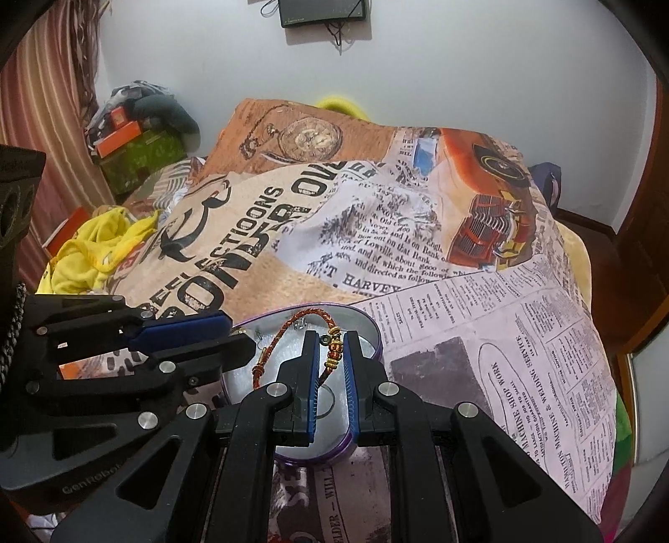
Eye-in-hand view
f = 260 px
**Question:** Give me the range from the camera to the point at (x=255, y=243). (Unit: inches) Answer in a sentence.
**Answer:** Seen from the camera, the point at (x=255, y=243) lies at a depth of 8 in.

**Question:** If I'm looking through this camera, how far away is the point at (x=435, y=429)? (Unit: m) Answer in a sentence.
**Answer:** Relative to the camera, the point at (x=435, y=429) sits at a depth of 0.06 m.

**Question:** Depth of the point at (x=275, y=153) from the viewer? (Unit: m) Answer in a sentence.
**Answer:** From where the picture was taken, the point at (x=275, y=153) is about 0.45 m away.

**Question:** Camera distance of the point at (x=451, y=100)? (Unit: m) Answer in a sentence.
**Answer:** From where the picture was taken, the point at (x=451, y=100) is about 0.93 m away.

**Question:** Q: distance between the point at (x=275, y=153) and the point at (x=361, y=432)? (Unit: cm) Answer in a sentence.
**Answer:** The distance separating the point at (x=275, y=153) and the point at (x=361, y=432) is roughly 49 cm.

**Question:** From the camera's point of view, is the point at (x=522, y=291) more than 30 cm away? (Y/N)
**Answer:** N.

